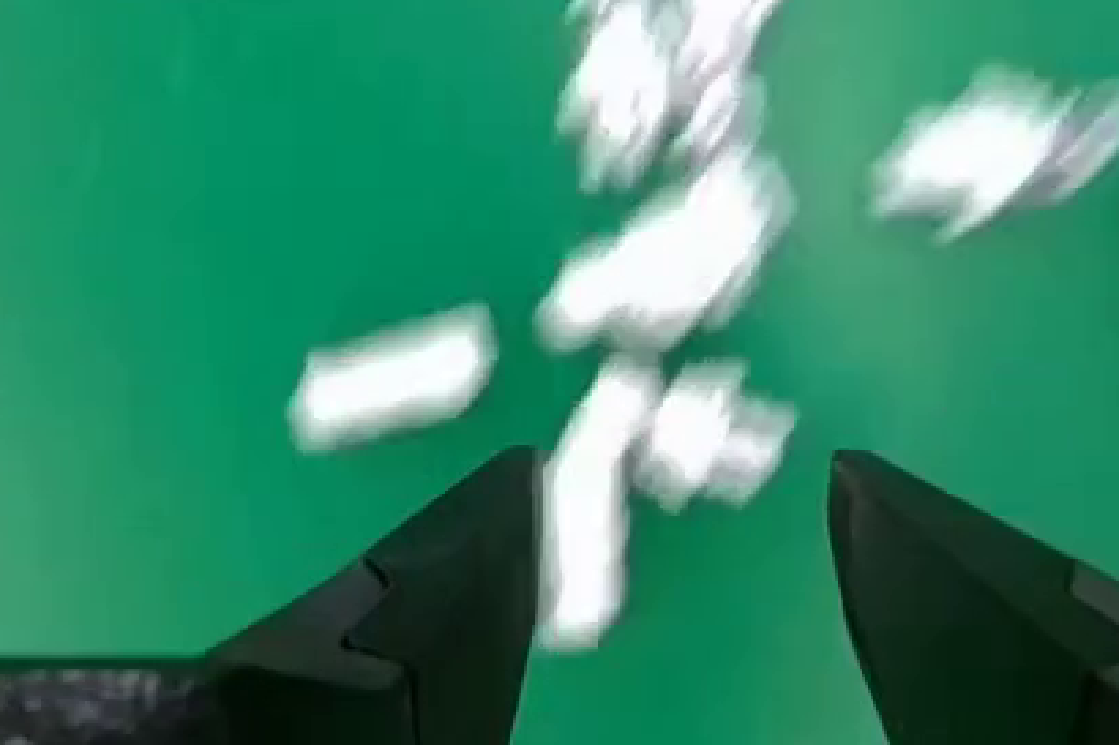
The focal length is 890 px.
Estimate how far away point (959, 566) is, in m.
0.07
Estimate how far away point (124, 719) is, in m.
0.04
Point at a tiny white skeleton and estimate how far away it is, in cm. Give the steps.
Position in the image: (1000, 151)
Edge pixels: (977, 75), (1022, 204)
Apparent size = √((1022 - 977)² + (204 - 75)²) = 137 px
Physical size ≈ 2.7 cm
Depth = focal length · physical size / apparent size = 890 · 2.7 / 137 = 17.5 cm
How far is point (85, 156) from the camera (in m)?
0.19
